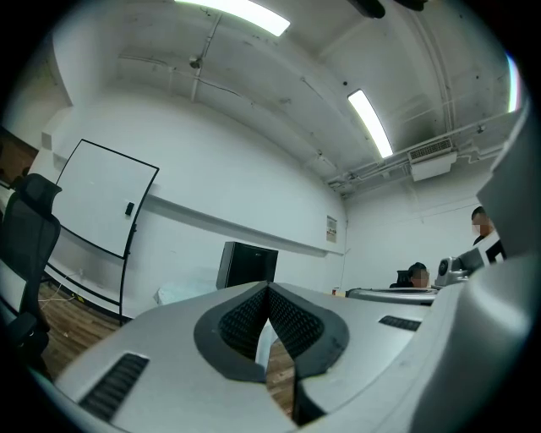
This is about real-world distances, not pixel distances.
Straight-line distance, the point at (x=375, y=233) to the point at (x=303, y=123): 2.6 m.
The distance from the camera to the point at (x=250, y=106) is 1.5 m.
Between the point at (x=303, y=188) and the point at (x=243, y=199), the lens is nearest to the point at (x=243, y=199).
